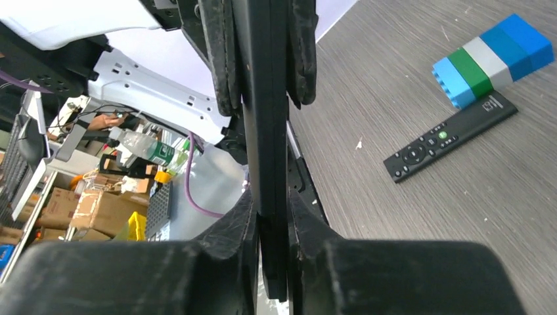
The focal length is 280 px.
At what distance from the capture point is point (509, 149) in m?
0.302

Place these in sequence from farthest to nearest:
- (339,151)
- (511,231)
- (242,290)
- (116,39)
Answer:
(116,39) > (339,151) > (511,231) > (242,290)

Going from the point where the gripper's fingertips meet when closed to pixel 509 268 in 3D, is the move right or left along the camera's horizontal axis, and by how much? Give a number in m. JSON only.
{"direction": "right", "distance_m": 0.219}

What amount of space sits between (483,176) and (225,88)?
1.107ft

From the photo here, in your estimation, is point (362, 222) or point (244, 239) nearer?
point (244, 239)

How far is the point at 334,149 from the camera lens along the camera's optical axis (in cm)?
48.3

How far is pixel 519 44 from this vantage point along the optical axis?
1.008 ft

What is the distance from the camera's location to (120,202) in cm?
301.4

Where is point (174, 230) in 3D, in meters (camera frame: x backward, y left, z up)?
(-0.765, 0.286, -0.195)

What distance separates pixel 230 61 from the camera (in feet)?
0.235

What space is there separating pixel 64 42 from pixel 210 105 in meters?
0.191

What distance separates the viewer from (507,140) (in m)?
0.307

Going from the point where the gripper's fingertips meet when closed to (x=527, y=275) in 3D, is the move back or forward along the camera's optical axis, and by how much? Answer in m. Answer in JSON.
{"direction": "forward", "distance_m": 0.105}

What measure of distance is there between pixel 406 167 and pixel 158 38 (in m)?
0.604

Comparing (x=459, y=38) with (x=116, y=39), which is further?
(x=116, y=39)

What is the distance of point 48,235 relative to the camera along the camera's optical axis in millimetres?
3168

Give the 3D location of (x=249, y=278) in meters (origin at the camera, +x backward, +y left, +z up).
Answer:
(-0.081, 0.009, -0.035)

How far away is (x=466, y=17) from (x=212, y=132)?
40.9cm

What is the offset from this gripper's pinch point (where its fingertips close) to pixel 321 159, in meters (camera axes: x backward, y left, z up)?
(-0.344, -0.075, 0.014)

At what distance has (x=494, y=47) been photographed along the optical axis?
32.5 cm

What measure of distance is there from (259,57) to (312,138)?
472mm

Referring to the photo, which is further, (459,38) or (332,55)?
(332,55)

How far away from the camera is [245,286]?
72 millimetres

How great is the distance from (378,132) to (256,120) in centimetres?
39.0

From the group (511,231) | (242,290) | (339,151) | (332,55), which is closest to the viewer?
(242,290)

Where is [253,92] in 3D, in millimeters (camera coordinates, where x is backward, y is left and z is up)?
(-71, 7, 16)

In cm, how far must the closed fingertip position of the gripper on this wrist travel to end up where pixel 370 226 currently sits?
27.2
